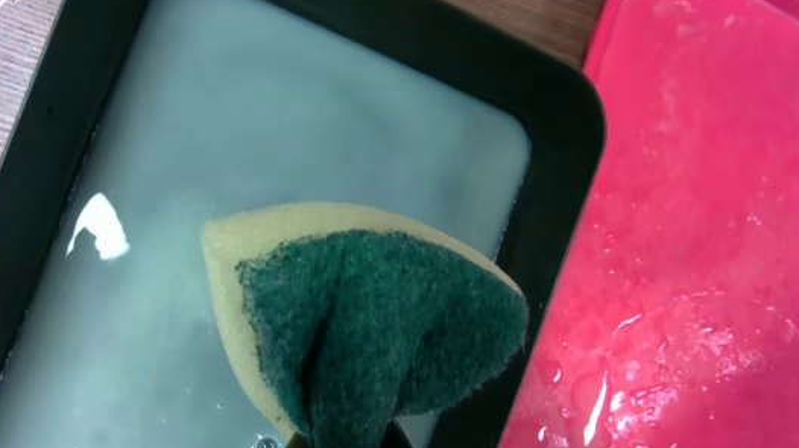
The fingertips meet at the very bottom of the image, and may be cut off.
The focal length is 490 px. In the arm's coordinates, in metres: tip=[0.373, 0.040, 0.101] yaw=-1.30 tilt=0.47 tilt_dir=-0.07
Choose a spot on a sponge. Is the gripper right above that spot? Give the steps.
Sponge: at (372, 315)
Spot straight below the gripper: (346, 442)
Gap right in the image ≈ 0.001 m
Gap up in the image ≈ 0.027 m
Image right, in the arm's axes = (cos(yaw), sin(yaw)) = (cos(-1.30), sin(-1.30)) = (0.267, -0.964)
Image up, in the arm's axes = (-sin(yaw), cos(yaw)) = (0.964, 0.267)
Move = gap right * image right + gap up * image up = 0.001 * (0.267, -0.964) + 0.027 * (0.964, 0.267) = (0.026, 0.006) m
New position = tip + move = (0.373, 0.040) + (0.026, 0.006) = (0.399, 0.046) m
Length of the move = sqrt(0.026^2 + 0.006^2) = 0.027 m
Lined up (within 0.02 m)? 0.027 >= 0.02, so no
